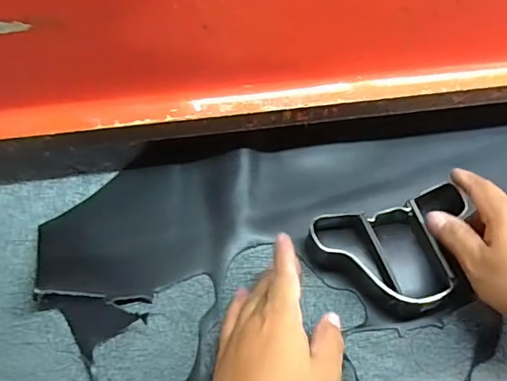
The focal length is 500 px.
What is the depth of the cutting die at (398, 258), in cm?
41.7
